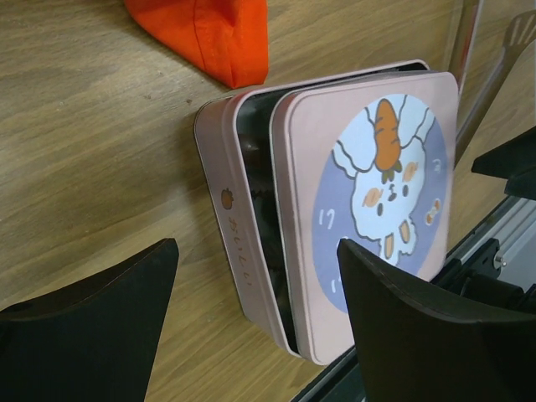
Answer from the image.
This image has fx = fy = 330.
The estimated depth of the pink tin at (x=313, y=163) from the camera is 18.8 centimeters.
Projected onto the approach axis, the distance from the fingertips to the orange cloth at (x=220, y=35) comes to 13.2 centimeters.
The horizontal offset in the image from the tool tip to the pink tin is 3.1 centimeters right.
Relative to the jaws, the side-to-side position of the lid at (x=363, y=150) is 6.7 centimeters right.
To be in line with the orange cloth, the fingertips should slide 2.5 centimeters left.
For the fingertips to be even with the lid at (x=363, y=150), the arm must advance 8.1 centimeters.
